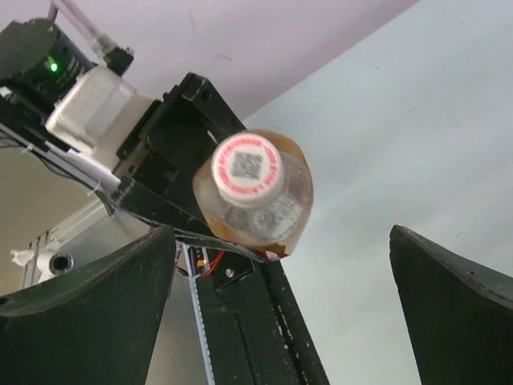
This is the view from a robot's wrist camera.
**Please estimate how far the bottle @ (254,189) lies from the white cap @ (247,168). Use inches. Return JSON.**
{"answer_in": 0.4}

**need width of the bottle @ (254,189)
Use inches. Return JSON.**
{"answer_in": 2.5}

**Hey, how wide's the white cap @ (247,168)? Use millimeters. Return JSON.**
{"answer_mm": 31}

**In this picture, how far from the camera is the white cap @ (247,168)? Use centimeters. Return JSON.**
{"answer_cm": 16.1}

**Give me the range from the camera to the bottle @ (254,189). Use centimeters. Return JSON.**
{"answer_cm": 16.0}

